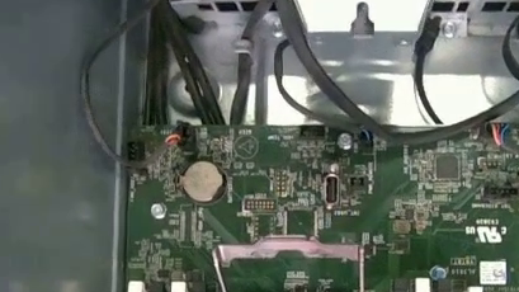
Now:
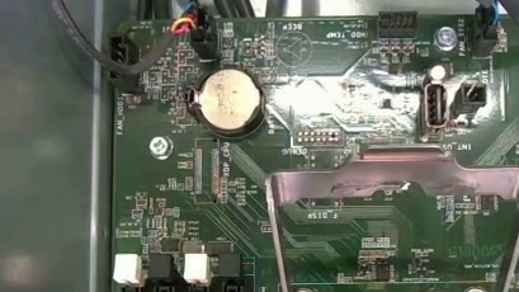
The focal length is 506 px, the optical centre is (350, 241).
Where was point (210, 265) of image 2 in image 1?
[187, 288]
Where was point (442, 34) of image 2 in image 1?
[342, 138]
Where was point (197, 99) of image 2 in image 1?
[182, 181]
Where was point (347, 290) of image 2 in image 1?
out of view
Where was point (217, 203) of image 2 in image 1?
[194, 247]
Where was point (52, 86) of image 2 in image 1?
[92, 180]
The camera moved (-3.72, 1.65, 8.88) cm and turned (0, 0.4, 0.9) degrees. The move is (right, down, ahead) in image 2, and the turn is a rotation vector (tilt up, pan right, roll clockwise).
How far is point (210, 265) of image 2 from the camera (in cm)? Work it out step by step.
In image 1: (187, 288)
Lens distortion: small
With the camera's turn undone = (187, 288) rotated by (0, -0.4, -0.9) degrees = (184, 291)
Parallax in x = 184 - 210 = -26 px
Pixels from centre = 184 - 350 = -166 px
Depth = (focal length × move right - pixels from centre × move ahead) / parallax = (506 × (-3.72) - (-166) × 8.88) / (-26) = (-1882.32 - (-1474.08)) / (-26) = -408.24 / (-26) = 15.7 cm
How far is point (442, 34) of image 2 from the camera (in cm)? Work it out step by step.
In image 1: (342, 138)
Lens distortion: small
With the camera's turn undone = (342, 138) rotated by (0, -0.4, -0.9) degrees = (337, 138)
Parallax in x = 337 - 442 = -105 px
Pixels from centre = 337 - 350 = -13 px
Depth = (focal length × move right - pixels from centre × move ahead) / parallax = (506 × (-3.72) - (-13) × 8.88) / (-105) = (-1882.32 - (-115.44)) / (-105) = -1766.88 / (-105) = 16.8 cm
